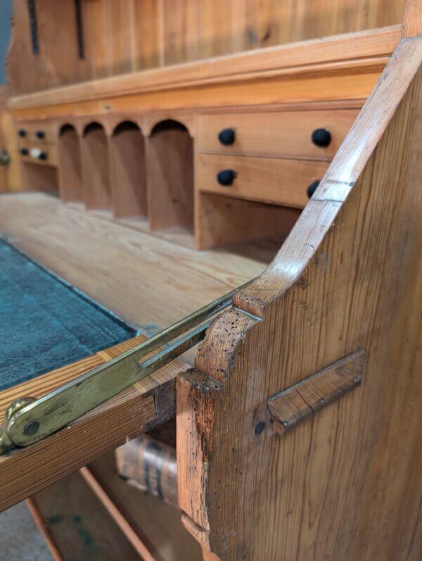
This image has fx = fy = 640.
Width of the wooden batten at (316, 392) please. Roughly is fine.
=> around 0.04 m
Give me the width of the small compartment at (171, 176), please. Roughly is fine.
=> around 0.09 m
Please report the distance between the lens and the small compartment at (171, 176). Roughly is fine.
=> around 1.25 m
how far apart the wooden batten at (316, 392) and the drawer front at (276, 133)
Roughly is fine.
=> around 0.41 m
